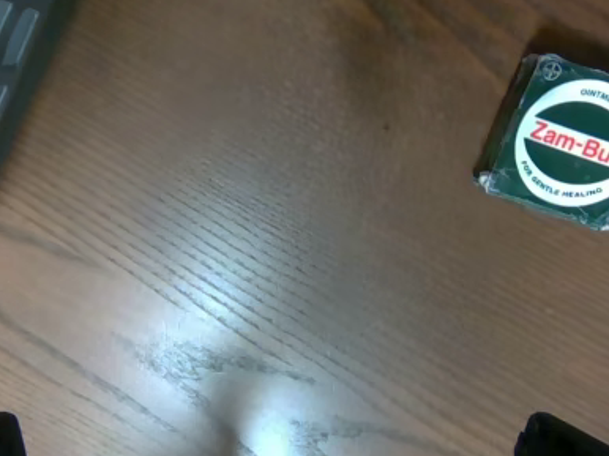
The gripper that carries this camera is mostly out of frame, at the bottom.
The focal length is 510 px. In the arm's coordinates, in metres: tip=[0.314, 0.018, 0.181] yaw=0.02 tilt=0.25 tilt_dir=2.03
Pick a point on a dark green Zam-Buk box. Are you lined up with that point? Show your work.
Dark green Zam-Buk box: at (582, 120)
Where the gripper would land: (302, 243)
Offset right in the image ≈ 0.124 m
Offset up in the image ≈ 0.066 m
Image right, in the arm's axes = (cos(yaw), sin(yaw)) = (cos(0.02), sin(0.02)) = (1.000, 0.020)
Image up, in the arm's axes = (-sin(yaw), cos(yaw)) = (-0.020, 1.000)
Move = offset right × image right + offset up × image up = 0.124 × (1.000, 0.020) + 0.066 × (-0.020, 1.000) = (0.123, 0.068) m
Goal = tip + move = (0.314, 0.018) + (0.123, 0.068) = (0.437, 0.086) m
Length of the move = √(0.123² + 0.068²) = 0.141 m
Lined up (within 0.02 m)? 0.141 ≥ 0.02, so no
